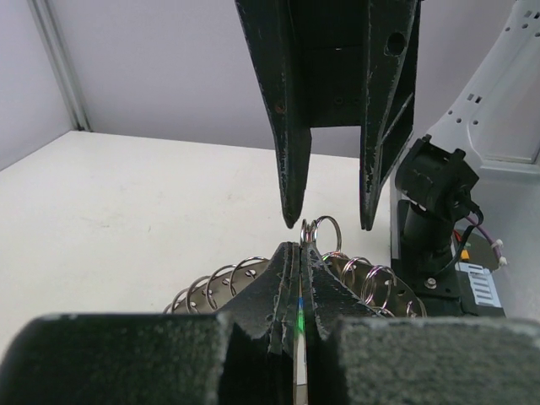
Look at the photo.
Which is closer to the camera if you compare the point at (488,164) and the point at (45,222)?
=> point at (45,222)
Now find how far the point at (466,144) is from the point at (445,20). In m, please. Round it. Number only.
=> 0.34
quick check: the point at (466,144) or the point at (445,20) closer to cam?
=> point at (466,144)
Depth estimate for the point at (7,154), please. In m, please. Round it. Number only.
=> 0.73
